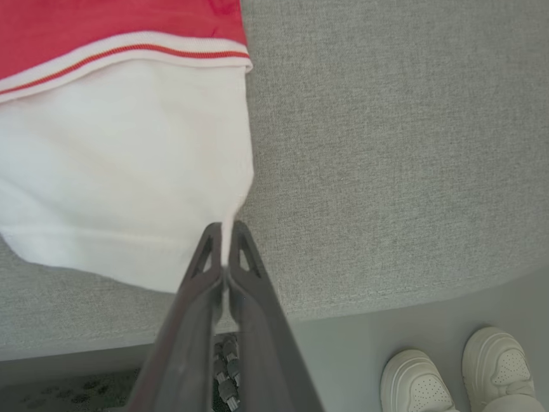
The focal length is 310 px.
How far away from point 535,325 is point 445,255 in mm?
542

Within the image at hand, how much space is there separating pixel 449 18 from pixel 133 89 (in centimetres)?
19.4

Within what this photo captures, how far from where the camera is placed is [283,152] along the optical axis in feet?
0.602

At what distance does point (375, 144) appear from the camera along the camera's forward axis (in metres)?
0.195

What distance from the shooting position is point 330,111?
7.40 inches

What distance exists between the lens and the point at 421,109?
200 mm

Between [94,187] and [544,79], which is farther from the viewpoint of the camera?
[544,79]

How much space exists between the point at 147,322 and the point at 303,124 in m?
0.151

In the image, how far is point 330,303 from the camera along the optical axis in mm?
196

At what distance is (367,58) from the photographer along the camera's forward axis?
19.2cm

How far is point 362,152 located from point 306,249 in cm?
6.6

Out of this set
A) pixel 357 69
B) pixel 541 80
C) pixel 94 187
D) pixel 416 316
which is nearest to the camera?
pixel 94 187

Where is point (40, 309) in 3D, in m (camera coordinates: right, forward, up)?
(-0.137, 0.163, -0.061)

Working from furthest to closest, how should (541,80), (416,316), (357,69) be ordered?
(416,316) > (541,80) > (357,69)

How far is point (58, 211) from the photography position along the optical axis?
0.158m

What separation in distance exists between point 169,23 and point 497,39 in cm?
20.3

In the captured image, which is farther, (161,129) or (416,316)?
(416,316)

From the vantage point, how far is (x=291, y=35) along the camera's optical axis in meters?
0.180

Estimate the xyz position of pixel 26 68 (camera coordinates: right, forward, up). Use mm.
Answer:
(-132, 152, 74)

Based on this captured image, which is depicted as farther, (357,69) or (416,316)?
(416,316)

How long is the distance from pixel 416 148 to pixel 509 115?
0.228ft

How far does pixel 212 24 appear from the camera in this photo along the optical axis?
175 millimetres

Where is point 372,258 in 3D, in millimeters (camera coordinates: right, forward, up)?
(60, 200, -33)
